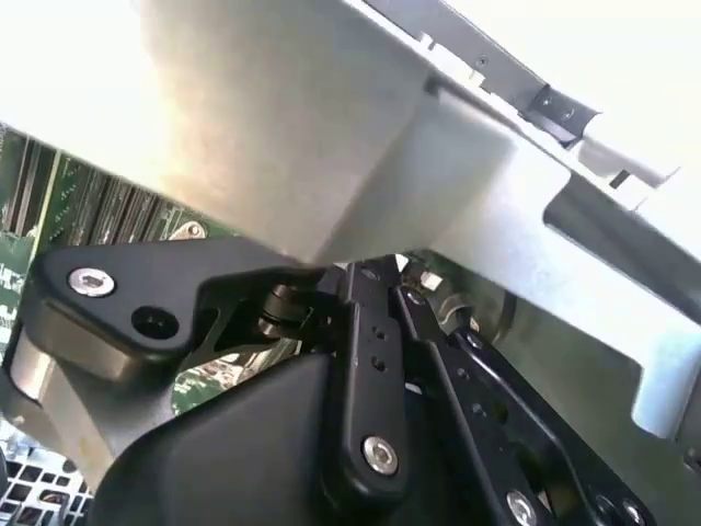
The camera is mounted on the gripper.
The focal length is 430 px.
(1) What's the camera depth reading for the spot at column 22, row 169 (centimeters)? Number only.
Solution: 17.5
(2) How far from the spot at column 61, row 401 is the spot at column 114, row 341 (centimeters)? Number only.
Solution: 1.4
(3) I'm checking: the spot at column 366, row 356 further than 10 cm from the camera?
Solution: No.
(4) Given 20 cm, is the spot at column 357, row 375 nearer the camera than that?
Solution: Yes.
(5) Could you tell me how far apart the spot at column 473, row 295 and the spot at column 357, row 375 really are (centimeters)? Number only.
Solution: 13.4
